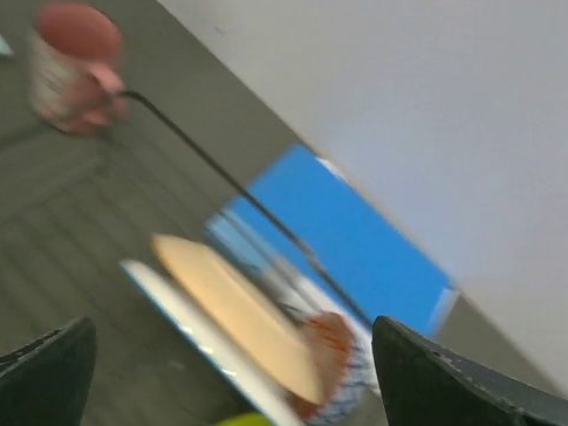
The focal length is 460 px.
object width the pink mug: 89 millimetres
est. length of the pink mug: 138 millimetres
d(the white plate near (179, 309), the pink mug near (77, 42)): 372 millimetres
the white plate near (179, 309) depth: 304 millimetres
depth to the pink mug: 507 millimetres
